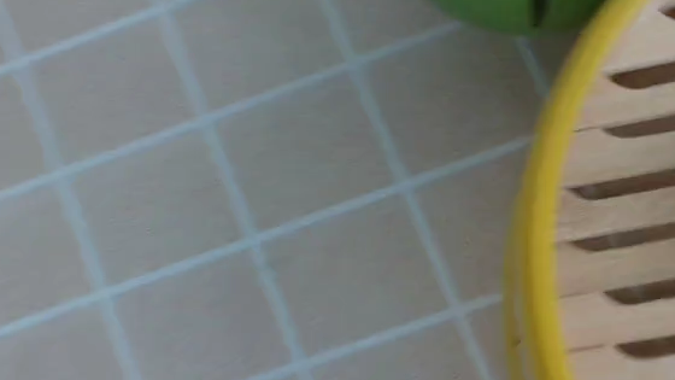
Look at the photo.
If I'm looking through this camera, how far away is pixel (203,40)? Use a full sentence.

The camera is separated from pixel (203,40) by 30.9 cm.

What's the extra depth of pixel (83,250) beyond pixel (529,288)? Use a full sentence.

From the camera, pixel (83,250) is more distant than pixel (529,288) by 7.8 cm.

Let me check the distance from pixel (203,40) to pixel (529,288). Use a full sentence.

From pixel (203,40) to pixel (529,288) it is 13.0 cm.

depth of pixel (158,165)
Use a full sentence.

Pixel (158,165) has a depth from the camera of 30.5 cm.

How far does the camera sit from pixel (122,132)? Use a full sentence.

The camera is separated from pixel (122,132) by 30.7 cm.

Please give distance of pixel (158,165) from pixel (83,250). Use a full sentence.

A string stretched from pixel (158,165) to pixel (83,250) would measure 3.2 cm.

